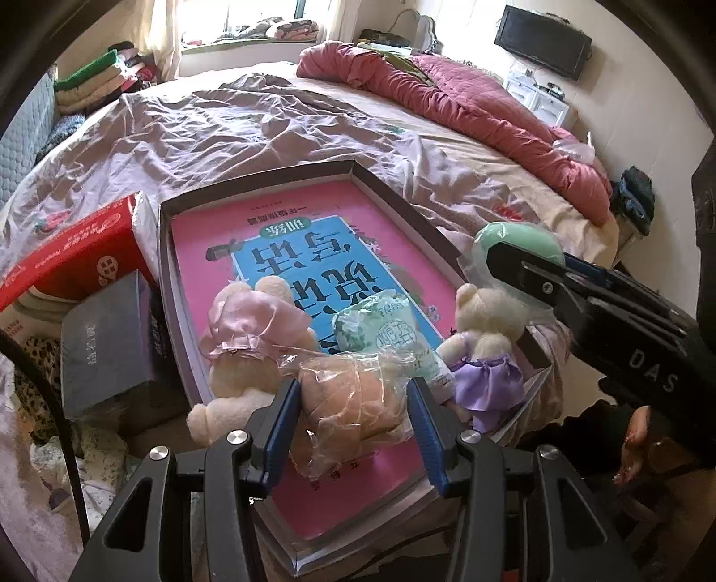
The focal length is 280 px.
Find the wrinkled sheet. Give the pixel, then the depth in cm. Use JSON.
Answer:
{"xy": [251, 121], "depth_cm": 42.7}

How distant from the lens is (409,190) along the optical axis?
0.322m

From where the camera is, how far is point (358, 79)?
0.730m

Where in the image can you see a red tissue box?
(76, 255)

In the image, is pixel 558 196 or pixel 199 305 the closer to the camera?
pixel 199 305

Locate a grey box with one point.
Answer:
(105,340)

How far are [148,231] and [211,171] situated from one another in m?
0.168

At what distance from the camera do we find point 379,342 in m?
0.161

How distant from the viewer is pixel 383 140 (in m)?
0.419

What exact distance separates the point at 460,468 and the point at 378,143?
1.608 ft

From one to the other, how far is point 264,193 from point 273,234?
0.220 ft

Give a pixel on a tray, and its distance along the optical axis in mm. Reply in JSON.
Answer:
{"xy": [381, 184], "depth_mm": 275}

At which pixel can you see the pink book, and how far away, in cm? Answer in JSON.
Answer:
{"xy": [215, 251], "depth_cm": 21.4}

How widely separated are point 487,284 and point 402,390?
2.87 inches

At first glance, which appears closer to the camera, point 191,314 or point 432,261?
point 191,314

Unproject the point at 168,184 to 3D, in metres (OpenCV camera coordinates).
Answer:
(-0.251, -0.173, 0.278)

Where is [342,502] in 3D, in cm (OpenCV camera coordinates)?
(-0.7, 10.7, 12.8)

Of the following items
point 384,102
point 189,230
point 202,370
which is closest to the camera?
point 202,370

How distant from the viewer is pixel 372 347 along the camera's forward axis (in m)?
0.160

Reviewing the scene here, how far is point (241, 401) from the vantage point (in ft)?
0.377

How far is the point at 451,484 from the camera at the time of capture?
0.061 m

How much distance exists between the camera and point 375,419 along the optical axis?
10.2 centimetres

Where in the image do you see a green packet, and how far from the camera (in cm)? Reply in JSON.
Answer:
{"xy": [381, 331], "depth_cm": 16.5}
